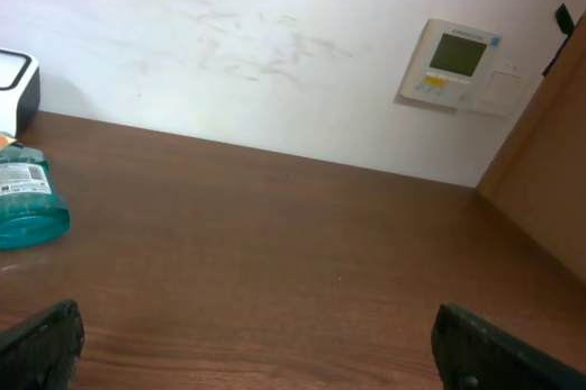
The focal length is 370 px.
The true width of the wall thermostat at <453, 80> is 5.1 inches.
